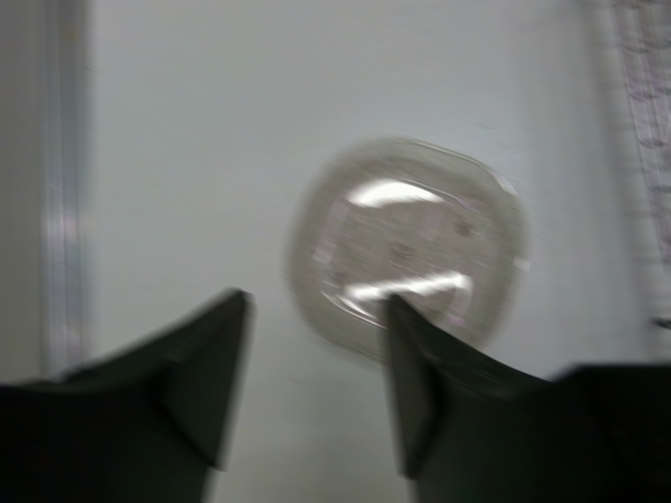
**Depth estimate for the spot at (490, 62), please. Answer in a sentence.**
From the lens, the spot at (490, 62) is about 11.4 in away.

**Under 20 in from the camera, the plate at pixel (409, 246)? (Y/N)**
Y.

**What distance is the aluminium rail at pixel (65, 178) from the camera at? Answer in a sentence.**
Seen from the camera, the aluminium rail at pixel (65, 178) lies at a depth of 14.0 in.

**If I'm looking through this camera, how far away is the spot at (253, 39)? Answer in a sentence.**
The camera sees the spot at (253, 39) at a depth of 12.7 in.

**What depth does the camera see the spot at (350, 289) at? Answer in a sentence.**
The image puts the spot at (350, 289) at a depth of 11.1 in.

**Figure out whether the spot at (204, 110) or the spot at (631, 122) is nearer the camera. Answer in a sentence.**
From the camera's viewpoint, the closer of the spot at (631, 122) and the spot at (204, 110) is the spot at (631, 122).

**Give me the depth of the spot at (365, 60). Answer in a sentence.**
From the lens, the spot at (365, 60) is about 12.0 in away.

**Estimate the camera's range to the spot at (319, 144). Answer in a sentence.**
By my estimate, the spot at (319, 144) is 11.9 in from the camera.

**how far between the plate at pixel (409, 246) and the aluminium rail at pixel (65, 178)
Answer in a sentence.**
The estimated distance from the aluminium rail at pixel (65, 178) to the plate at pixel (409, 246) is 11.8 in.

